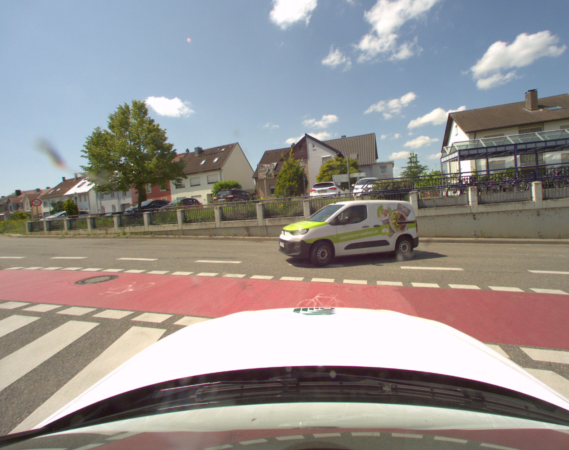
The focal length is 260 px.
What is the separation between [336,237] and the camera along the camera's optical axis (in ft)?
23.1

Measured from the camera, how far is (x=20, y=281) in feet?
21.9

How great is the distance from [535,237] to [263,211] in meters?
12.6

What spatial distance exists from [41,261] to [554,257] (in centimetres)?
1666

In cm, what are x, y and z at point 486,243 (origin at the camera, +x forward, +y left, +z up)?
(1012, -862, -79)

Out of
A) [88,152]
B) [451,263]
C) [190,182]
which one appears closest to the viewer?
[451,263]

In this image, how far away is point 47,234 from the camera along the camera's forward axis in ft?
68.7

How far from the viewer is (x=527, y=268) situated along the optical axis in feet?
19.4

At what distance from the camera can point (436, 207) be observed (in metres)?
11.0

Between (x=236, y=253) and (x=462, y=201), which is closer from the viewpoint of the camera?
(x=236, y=253)

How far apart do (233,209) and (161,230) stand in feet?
15.9

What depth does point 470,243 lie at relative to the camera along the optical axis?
1012 cm

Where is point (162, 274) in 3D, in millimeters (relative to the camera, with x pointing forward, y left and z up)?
(6661, 2932, -1169)

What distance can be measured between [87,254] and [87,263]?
2600 mm

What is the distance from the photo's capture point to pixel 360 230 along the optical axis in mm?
7272

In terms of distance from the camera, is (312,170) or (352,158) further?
(312,170)

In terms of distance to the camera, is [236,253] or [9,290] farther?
[236,253]

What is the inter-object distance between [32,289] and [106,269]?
167cm

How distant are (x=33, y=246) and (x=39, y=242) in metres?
2.44

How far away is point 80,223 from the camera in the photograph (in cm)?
2171

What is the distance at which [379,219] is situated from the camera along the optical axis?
738 cm

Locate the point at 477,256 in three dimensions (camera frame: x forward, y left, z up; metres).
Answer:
(7.58, -6.15, -0.99)

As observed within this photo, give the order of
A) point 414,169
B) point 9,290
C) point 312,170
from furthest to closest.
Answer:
1. point 414,169
2. point 312,170
3. point 9,290
